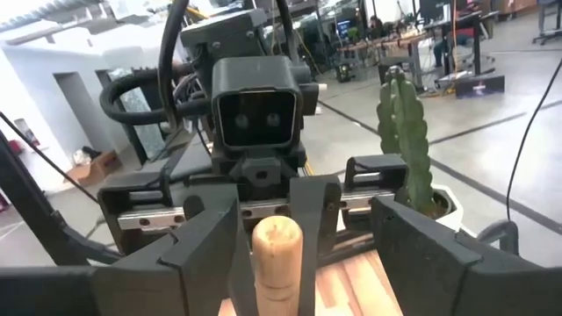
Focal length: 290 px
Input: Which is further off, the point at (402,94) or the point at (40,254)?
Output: The point at (40,254).
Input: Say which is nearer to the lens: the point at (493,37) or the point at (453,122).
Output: The point at (453,122).
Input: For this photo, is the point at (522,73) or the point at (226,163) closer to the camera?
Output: The point at (226,163).
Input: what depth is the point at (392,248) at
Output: Approx. 0.09m.
